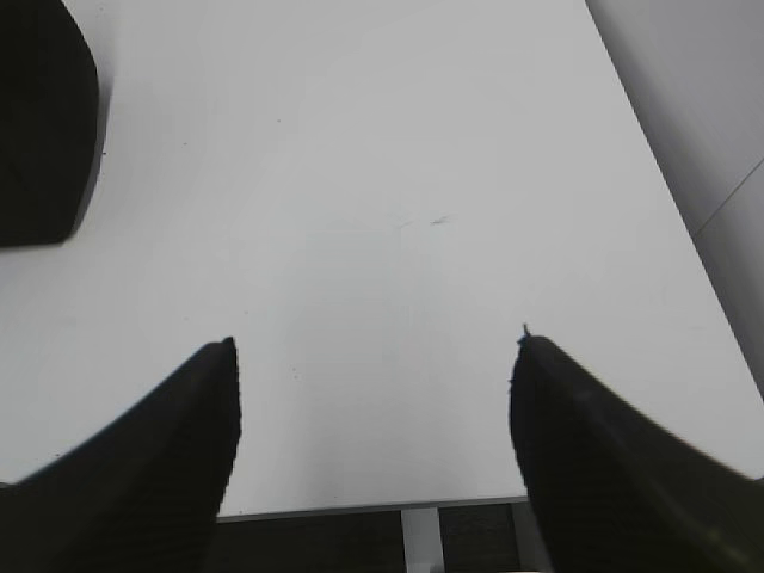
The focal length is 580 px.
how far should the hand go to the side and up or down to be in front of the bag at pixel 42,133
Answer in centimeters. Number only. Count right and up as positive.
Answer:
[-18.8, 0.2]
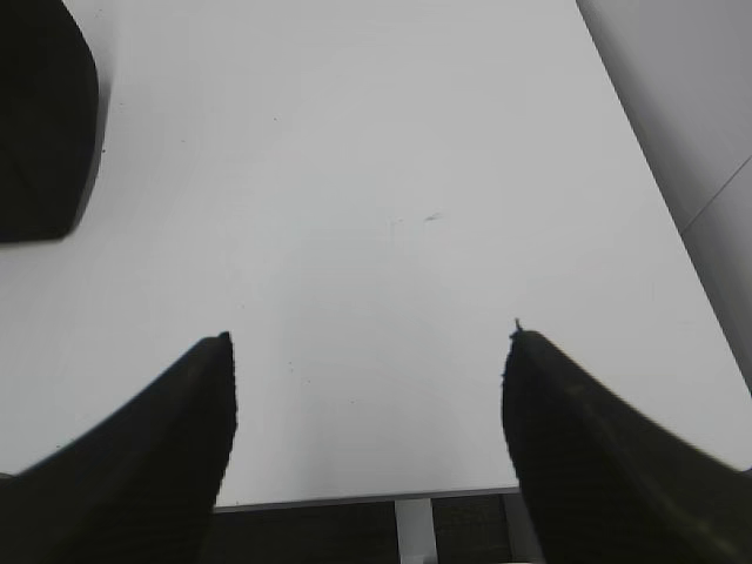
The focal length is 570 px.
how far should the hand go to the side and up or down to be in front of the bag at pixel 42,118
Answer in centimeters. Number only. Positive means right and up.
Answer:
[-18.9, 0.8]
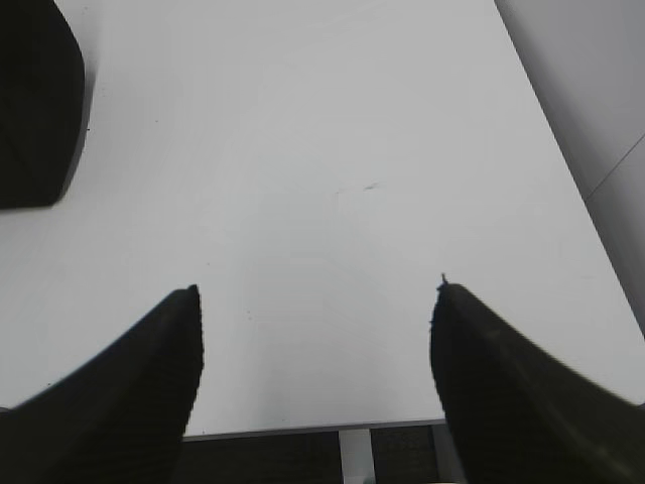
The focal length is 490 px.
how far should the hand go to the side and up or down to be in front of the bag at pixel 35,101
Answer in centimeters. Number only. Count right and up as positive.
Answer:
[-18.9, 0.9]
